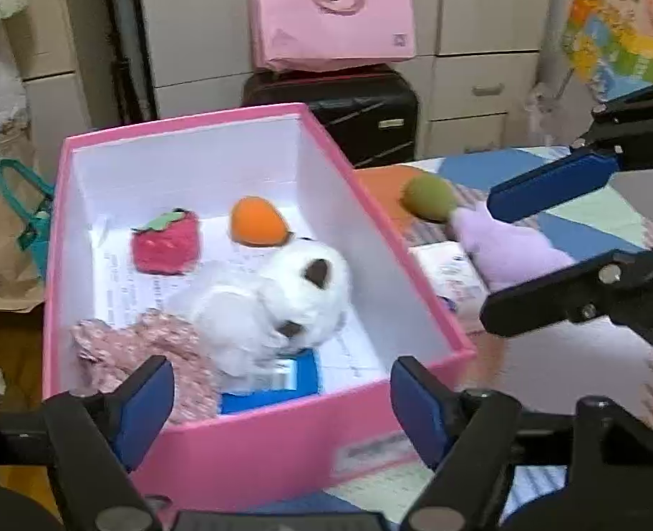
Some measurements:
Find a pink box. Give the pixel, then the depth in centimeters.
(257, 445), 23.5 centimeters
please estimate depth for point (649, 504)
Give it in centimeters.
6.0
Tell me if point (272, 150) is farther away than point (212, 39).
No.
